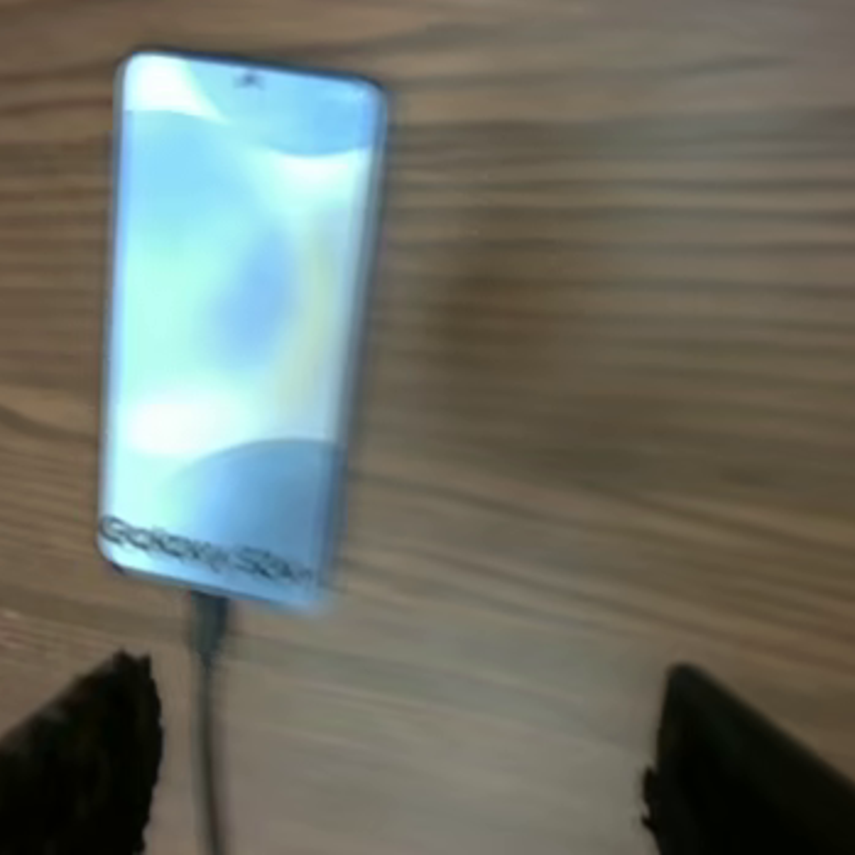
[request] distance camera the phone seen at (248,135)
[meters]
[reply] 0.214m.
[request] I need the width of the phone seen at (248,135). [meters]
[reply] 0.075m.
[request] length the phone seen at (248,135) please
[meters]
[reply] 0.156m.
